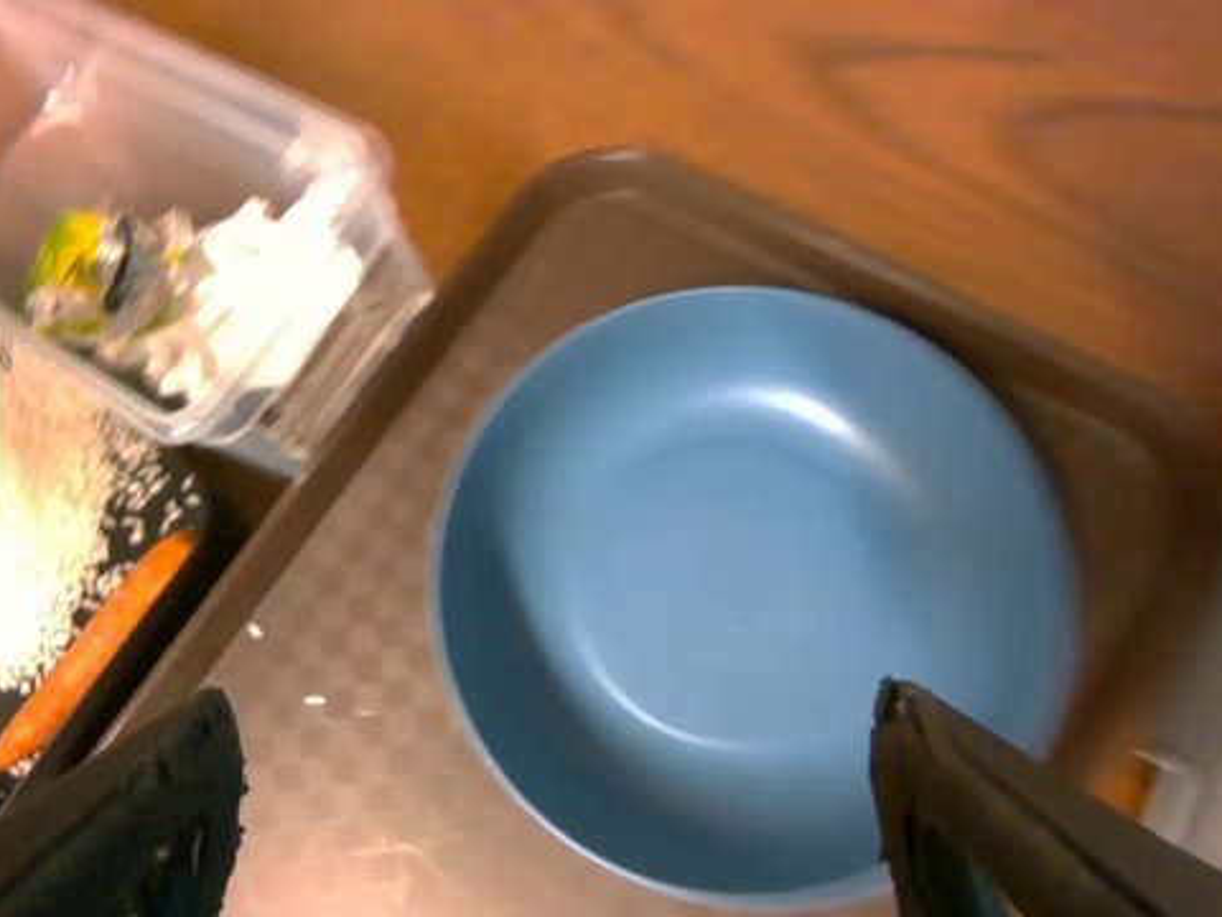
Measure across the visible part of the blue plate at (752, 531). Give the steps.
True size ≈ 20.1 cm
Opposite edges: (515, 796), (979, 386)
Apparent size = √((979 − 515)² + (796 − 386)²) = 619 px
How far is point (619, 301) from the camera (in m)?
0.362
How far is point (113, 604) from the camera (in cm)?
34.0
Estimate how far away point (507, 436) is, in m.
0.308
